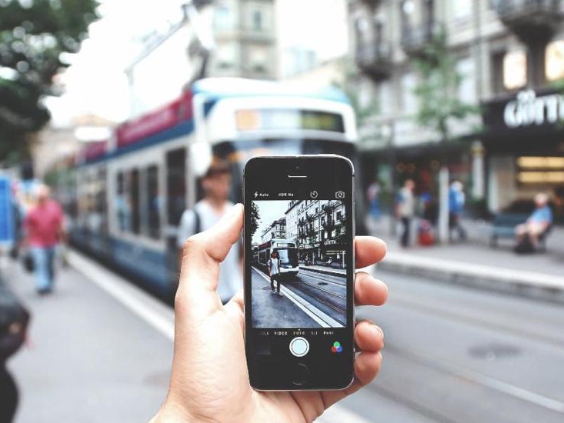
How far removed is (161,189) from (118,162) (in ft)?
11.8

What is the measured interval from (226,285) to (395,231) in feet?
65.9

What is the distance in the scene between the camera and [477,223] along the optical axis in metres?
22.9

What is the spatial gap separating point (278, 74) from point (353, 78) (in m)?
17.5

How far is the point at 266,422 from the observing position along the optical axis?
147 centimetres

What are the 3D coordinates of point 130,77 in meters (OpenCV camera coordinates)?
(-1.64, -1.45, 7.84)

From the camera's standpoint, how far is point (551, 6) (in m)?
9.90

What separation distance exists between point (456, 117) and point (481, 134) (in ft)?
3.83

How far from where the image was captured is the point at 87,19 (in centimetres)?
2537

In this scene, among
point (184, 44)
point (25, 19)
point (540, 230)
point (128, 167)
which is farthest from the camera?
point (25, 19)

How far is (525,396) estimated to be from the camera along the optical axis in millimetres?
6006

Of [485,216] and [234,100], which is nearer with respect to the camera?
[234,100]

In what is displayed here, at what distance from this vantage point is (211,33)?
437 centimetres

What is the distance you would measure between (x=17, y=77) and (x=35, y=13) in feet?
9.52

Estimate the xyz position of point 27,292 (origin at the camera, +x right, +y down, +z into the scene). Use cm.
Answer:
(-477, 153, 1339)

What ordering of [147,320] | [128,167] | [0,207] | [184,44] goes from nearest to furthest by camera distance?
[184,44]
[147,320]
[128,167]
[0,207]

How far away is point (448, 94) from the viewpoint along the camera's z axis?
830 inches

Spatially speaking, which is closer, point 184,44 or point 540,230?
point 184,44

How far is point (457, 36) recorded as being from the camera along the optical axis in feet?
62.8

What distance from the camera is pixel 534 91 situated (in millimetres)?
20060

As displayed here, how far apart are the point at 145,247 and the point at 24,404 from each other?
4.96 m

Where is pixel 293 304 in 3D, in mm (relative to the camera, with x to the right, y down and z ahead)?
(23, 182, 1375)

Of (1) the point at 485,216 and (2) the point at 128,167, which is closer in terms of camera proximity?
(2) the point at 128,167
